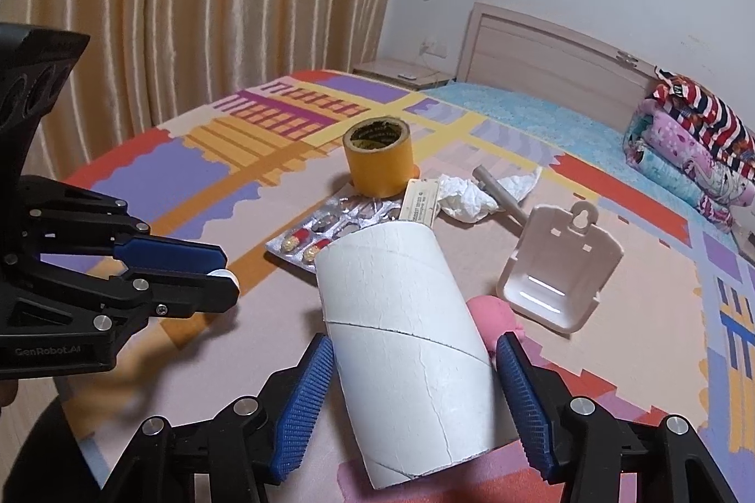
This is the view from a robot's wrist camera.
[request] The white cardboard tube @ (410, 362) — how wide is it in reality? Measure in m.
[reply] 0.053 m
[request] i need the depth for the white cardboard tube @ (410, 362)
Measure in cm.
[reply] 10.4 cm
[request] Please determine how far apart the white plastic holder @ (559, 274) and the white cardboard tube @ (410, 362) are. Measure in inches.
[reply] 4.5 in
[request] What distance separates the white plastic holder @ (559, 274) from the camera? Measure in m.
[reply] 0.179 m
